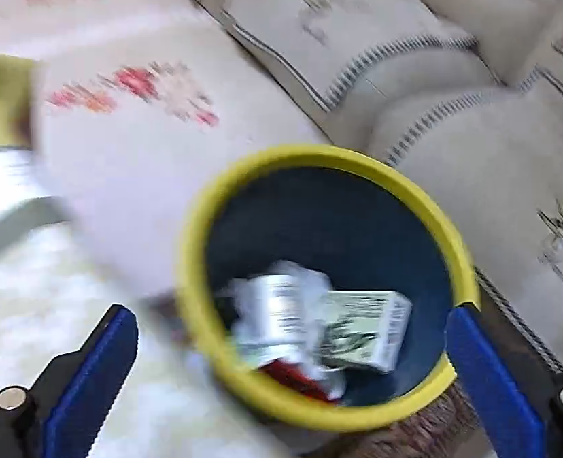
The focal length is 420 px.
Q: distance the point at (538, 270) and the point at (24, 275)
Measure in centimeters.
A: 76.6
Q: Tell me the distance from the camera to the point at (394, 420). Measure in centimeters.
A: 24.1
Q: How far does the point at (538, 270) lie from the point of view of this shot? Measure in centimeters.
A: 66.0
